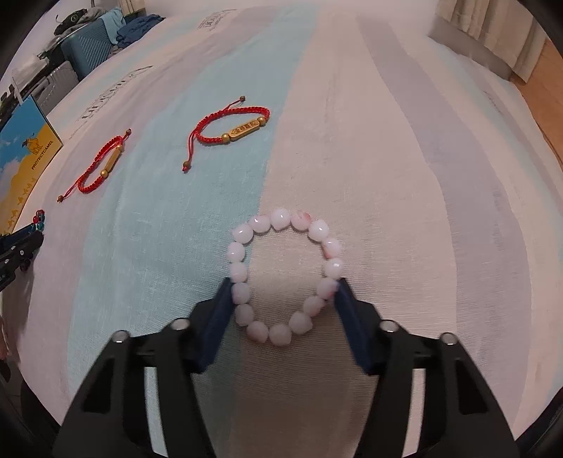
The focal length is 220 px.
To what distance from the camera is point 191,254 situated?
124 mm

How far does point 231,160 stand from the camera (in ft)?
0.51

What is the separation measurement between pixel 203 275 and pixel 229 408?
3.16 inches

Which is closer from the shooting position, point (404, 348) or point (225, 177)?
point (404, 348)

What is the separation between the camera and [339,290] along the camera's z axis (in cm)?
10.8

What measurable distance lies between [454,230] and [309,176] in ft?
0.42

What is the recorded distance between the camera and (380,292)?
0.388ft

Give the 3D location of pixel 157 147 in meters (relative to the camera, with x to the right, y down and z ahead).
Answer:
(-0.121, -0.076, 0.165)

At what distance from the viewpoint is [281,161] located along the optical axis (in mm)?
157

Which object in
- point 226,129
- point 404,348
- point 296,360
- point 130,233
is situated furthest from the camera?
point 226,129

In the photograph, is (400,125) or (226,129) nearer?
(226,129)

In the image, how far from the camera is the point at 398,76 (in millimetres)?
292

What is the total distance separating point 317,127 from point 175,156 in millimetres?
128

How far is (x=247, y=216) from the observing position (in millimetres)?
135

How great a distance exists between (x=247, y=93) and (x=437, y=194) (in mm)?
224

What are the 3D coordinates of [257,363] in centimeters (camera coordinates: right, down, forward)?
(-1.6, 7.1, 10.0)

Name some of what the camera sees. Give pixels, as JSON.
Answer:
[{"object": "pale pink bead bracelet", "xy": [243, 271]}]

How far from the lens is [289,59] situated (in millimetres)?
280
